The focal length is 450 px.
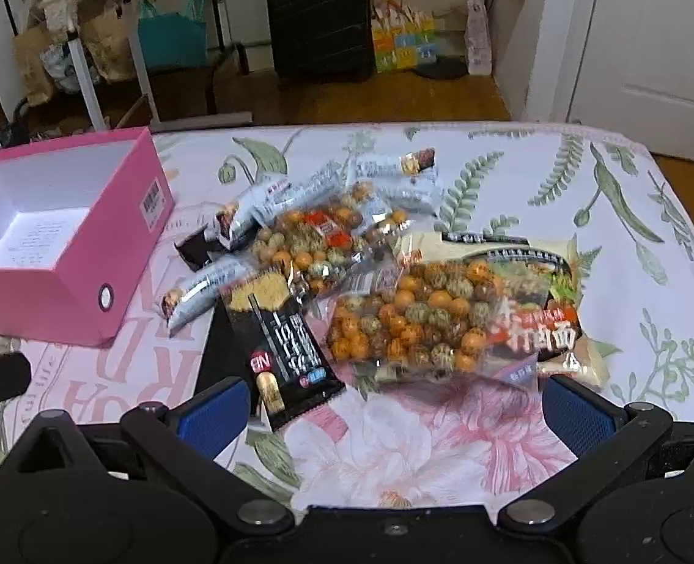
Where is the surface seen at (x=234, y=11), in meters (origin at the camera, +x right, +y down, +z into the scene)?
(-0.468, -1.053, 1.531)

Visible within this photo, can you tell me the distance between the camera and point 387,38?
1.586 m

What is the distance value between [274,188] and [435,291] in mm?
218

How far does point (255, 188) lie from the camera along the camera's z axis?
450 millimetres

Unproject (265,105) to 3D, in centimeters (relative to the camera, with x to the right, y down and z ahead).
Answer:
(-30.5, -63.6, 155.6)

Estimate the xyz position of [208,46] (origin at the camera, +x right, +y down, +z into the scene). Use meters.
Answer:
(-0.574, -0.928, 1.588)

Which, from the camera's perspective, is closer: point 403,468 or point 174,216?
point 403,468

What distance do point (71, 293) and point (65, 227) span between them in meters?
0.238

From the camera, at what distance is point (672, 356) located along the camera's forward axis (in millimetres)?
325

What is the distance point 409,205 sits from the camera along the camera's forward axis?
0.456 meters

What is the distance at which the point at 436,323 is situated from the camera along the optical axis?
29.7 cm

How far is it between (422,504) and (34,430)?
0.260 metres

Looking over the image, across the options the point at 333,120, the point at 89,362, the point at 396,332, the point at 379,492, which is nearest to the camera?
the point at 379,492

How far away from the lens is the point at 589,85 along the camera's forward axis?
1163 mm

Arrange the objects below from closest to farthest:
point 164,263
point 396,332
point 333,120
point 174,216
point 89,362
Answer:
point 396,332 → point 89,362 → point 164,263 → point 174,216 → point 333,120

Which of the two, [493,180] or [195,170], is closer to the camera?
[493,180]

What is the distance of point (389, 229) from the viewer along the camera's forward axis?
40.5cm

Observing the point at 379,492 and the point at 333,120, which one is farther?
the point at 333,120

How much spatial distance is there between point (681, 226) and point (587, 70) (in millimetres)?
949

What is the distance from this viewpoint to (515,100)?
54.12 inches

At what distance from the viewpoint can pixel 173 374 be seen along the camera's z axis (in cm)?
36.3

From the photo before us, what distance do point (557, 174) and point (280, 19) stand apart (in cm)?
132.8

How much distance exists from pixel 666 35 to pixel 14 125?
1.971 metres
